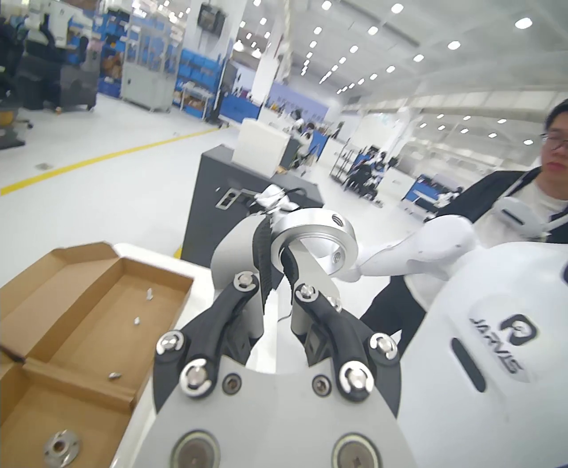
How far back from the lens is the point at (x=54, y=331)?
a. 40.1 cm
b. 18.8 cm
a
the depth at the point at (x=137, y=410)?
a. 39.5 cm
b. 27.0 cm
a
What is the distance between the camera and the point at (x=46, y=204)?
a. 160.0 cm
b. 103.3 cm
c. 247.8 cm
a
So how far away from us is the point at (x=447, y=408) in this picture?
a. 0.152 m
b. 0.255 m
b
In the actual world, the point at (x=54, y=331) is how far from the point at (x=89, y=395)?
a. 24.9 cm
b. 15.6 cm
b
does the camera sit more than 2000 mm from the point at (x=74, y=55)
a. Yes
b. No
a
